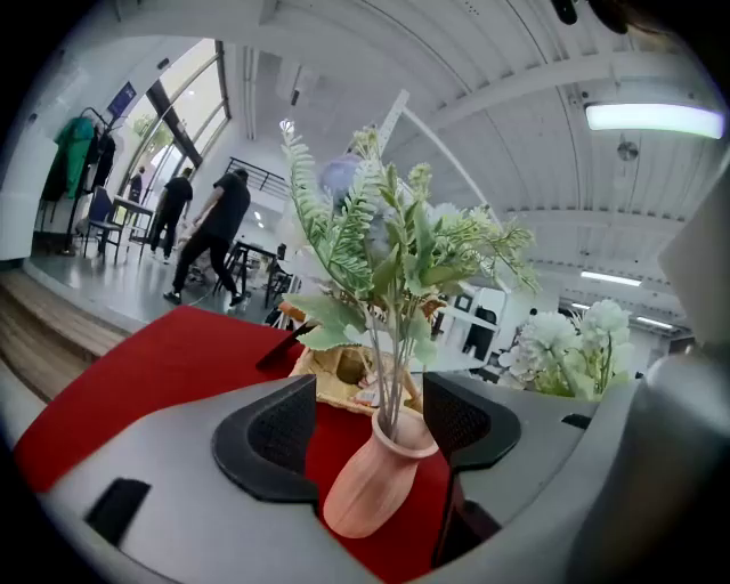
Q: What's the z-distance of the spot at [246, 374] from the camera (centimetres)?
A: 24.5 centimetres
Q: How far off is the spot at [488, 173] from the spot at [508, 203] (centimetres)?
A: 67.8 centimetres
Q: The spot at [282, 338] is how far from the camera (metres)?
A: 0.444 metres
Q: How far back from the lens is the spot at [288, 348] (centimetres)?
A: 32.2 centimetres
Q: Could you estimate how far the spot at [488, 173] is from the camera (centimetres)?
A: 169.8 centimetres
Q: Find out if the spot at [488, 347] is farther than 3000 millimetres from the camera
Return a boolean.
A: False
